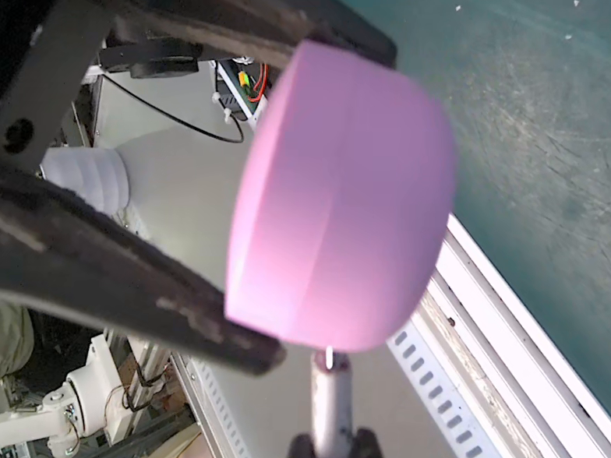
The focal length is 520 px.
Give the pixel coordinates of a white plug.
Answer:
(330, 400)

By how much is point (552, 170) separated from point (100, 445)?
1.10 m

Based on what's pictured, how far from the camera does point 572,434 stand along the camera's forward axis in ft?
1.06

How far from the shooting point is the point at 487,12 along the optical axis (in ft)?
0.97

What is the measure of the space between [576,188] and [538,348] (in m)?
0.10

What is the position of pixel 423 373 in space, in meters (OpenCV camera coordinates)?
(0.091, 0.100, 0.410)

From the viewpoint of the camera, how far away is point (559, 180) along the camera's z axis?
28.9 cm

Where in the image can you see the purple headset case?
(341, 203)

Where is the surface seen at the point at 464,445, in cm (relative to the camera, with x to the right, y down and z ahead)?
(11.7, 14.3, 39.4)

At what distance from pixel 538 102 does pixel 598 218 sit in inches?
2.64

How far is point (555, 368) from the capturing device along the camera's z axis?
323 millimetres

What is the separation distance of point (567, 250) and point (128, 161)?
67.4 cm

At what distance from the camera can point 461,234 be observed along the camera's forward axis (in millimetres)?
352

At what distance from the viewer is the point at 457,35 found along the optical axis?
31.4 centimetres

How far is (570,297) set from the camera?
30.2 cm

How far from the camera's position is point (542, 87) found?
0.28 meters
